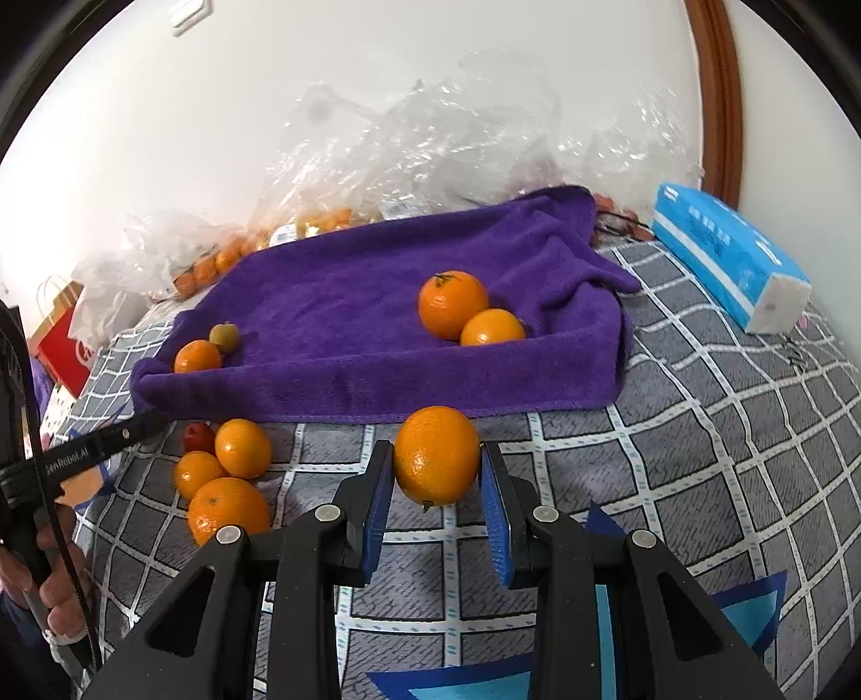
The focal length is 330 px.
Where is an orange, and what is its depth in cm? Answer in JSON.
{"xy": [437, 443], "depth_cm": 10.6}
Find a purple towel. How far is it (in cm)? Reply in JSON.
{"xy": [336, 346], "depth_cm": 22.1}
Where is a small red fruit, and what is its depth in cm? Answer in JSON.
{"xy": [198, 436], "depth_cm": 16.3}
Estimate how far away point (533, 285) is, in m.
0.211
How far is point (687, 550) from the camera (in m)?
0.088
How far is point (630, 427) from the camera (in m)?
0.138
